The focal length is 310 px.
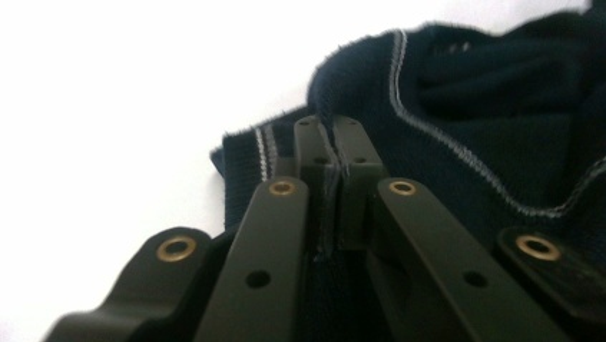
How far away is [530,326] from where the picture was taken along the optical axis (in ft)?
0.151

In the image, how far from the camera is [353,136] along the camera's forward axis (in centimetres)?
10.5

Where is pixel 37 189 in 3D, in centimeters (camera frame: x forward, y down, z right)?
(17.4, 1.1, -15.0)

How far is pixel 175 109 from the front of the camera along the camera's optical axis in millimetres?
200

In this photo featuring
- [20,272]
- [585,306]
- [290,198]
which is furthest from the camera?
[20,272]

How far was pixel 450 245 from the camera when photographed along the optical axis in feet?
0.201

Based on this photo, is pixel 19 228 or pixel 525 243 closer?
pixel 525 243

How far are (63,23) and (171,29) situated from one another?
0.242ft

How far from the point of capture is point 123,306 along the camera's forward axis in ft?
0.168

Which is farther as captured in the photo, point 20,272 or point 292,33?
point 292,33

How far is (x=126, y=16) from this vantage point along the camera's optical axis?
8.85 inches

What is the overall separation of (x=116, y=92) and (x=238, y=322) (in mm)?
204

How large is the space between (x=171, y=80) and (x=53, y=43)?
86 millimetres

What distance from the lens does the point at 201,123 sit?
0.649 ft

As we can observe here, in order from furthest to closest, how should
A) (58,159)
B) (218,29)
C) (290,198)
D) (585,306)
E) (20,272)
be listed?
(218,29) → (58,159) → (20,272) → (290,198) → (585,306)

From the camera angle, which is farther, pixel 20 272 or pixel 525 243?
pixel 20 272

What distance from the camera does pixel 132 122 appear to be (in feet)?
0.638

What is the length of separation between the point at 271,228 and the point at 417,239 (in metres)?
0.030

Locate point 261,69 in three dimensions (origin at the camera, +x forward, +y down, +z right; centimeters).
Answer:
(21.7, -7.1, -2.9)

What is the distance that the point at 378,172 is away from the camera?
8.9 centimetres

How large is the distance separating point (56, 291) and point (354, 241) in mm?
159

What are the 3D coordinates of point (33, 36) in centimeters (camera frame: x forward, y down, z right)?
(21.2, -9.2, -18.4)

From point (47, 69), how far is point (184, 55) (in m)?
0.087
